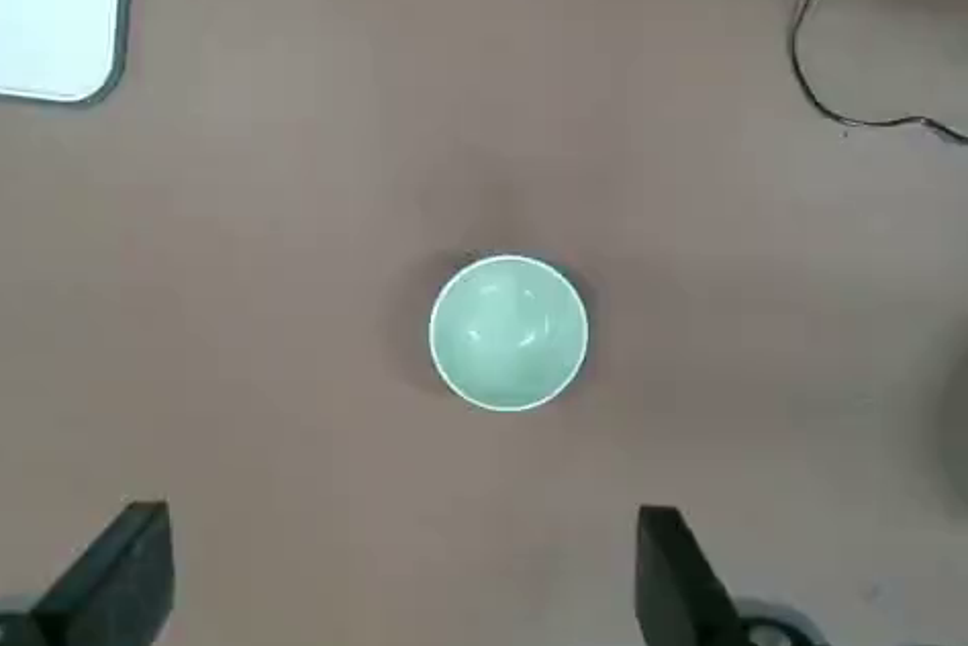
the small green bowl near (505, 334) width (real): 12.3 centimetres
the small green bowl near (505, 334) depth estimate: 64.5 centimetres
